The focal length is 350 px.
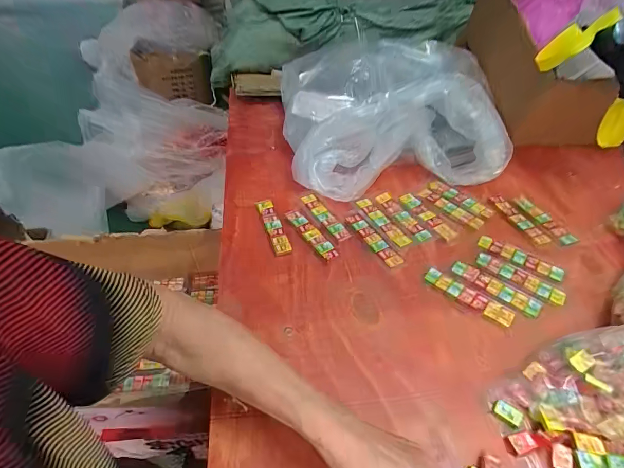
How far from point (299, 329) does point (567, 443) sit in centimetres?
29.7

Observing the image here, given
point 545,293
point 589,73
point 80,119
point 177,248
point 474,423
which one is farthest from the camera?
point 80,119

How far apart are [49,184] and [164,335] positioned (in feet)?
4.62

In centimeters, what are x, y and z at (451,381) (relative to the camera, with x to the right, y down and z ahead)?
(16.0, 16.9, 39.7)

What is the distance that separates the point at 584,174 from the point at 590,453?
0.55 m

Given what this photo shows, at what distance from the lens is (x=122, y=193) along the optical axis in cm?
144.2

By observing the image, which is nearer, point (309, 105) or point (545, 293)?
point (545, 293)

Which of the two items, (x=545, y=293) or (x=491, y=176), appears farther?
(x=491, y=176)

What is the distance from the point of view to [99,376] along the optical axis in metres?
0.28

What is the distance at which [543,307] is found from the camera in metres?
0.46

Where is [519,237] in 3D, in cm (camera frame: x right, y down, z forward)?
(33.0, 0.5, 55.1)

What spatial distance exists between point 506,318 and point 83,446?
461 mm

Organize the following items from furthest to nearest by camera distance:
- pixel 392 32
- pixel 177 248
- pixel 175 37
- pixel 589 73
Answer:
pixel 175 37, pixel 392 32, pixel 177 248, pixel 589 73

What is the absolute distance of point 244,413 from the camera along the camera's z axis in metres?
0.36

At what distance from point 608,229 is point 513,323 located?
0.30 meters

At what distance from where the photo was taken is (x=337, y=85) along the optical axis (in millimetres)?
669

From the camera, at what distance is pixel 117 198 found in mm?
1447

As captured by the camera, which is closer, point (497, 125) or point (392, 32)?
point (497, 125)

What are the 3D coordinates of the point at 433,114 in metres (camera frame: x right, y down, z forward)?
(0.207, -0.204, 0.592)

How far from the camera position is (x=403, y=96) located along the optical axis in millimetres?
592

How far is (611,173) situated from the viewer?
2.208 feet

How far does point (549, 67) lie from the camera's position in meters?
0.53

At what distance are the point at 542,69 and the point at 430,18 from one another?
1.803ft
